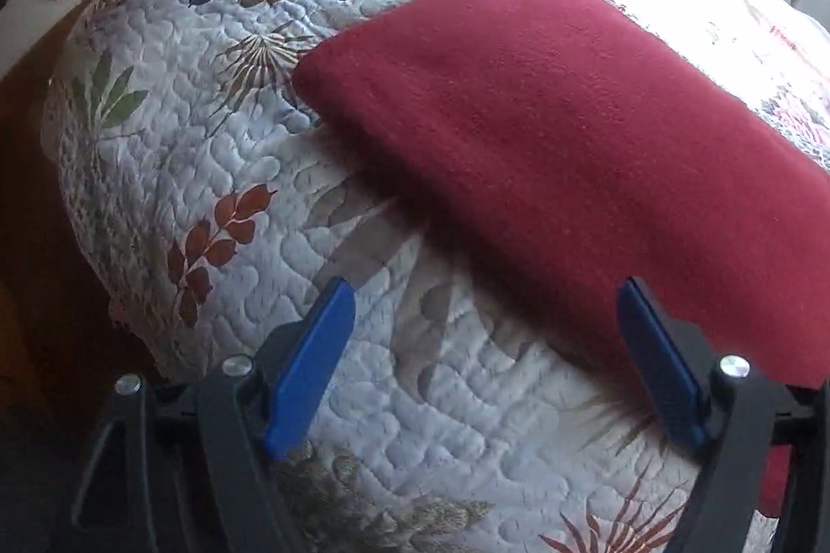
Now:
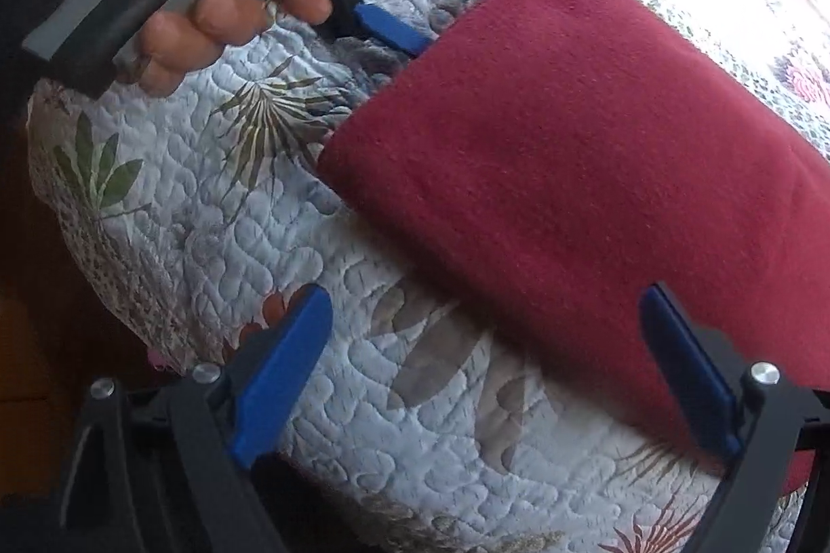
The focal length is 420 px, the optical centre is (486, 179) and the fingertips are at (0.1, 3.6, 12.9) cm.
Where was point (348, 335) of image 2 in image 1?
[285, 226]
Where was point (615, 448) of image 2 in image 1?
[558, 394]
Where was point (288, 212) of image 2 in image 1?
[261, 130]
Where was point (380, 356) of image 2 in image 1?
[309, 248]
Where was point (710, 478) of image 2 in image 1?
[686, 463]
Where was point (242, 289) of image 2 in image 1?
[203, 193]
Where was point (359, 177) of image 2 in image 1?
[326, 87]
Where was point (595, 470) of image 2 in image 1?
[532, 418]
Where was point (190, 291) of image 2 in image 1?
[157, 200]
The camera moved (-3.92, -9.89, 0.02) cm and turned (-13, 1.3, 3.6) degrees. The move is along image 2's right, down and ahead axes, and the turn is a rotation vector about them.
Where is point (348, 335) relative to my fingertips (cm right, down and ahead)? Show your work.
Match in image 1: (285, 226)
Lens distortion: noticeable, but triangulation still works here
Without the rotation = (285, 226) rotated by (13, -1.3, -3.6) degrees = (274, 143)
Disparity in y = 143 - 335 = -192 px
Pixels from centre = 143 - 179 = -36 px
Depth = (focal length * move down - pixels from centre * move ahead) / disparity = (420 * (-9.89) - (-36) * 0.02) / (-192) = (-4153.8 - (-0.72)) / (-192) = -4153.08 / (-192) = 21.6 cm
Right of the camera ≈ -7.8 cm
Down from the camera ≈ 8.8 cm
Offset = (right, down, depth) - fingertips = (-7.8, 8.8, 21.6) - (0.1, 3.6, 12.9) = (-7.9, 5.2, 8.7) cm
Would the fingertips close on that exact spot? no
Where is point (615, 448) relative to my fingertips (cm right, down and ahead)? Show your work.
Match in image 1: (558, 394)
Lens distortion: too large to triangulate
Depth ≈ 19.7 cm
Right of the camera ≈ 7.4 cm
Down from the camera ≈ 15.6 cm
Offset = (right, down, depth) - fingertips = (7.4, 15.6, 19.7) - (0.1, 3.6, 12.9) = (7.3, 12.0, 6.8) cm
Would the fingertips close on that exact spot? no
